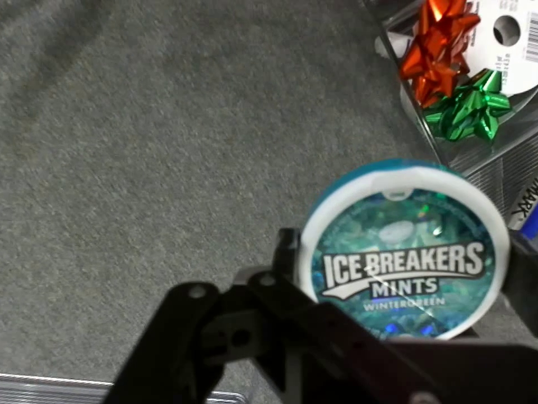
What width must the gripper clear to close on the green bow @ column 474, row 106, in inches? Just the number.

2.0

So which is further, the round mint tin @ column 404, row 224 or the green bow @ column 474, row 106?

green bow

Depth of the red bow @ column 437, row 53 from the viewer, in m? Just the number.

0.240

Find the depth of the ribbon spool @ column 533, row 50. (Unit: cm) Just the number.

27.6

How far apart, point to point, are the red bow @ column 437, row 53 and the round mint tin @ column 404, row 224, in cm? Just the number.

13.8

